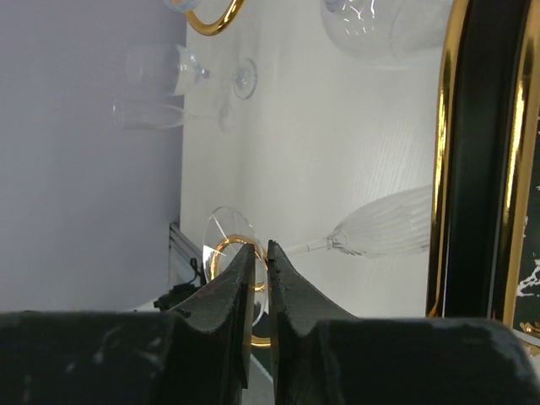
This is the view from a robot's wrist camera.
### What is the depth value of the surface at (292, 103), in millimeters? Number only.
507

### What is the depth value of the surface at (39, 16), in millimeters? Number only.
624

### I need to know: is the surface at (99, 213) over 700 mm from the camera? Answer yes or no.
Yes

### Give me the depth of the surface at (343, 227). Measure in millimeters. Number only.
459

